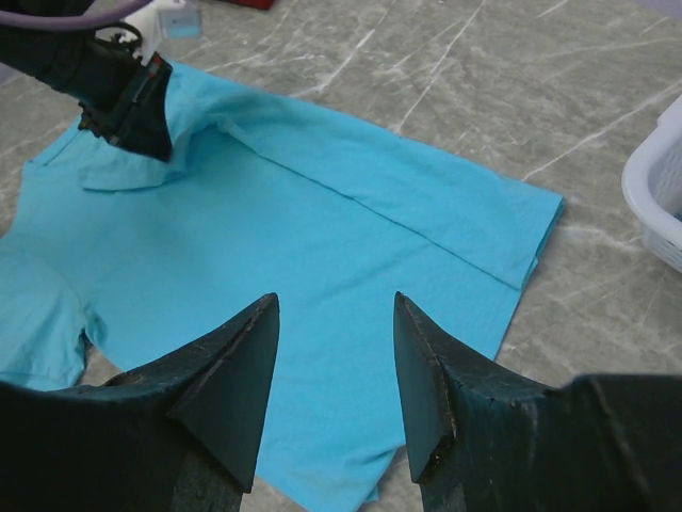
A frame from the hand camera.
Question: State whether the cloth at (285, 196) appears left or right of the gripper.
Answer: Left.

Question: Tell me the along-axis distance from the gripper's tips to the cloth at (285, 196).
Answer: Approx. 9.8in.

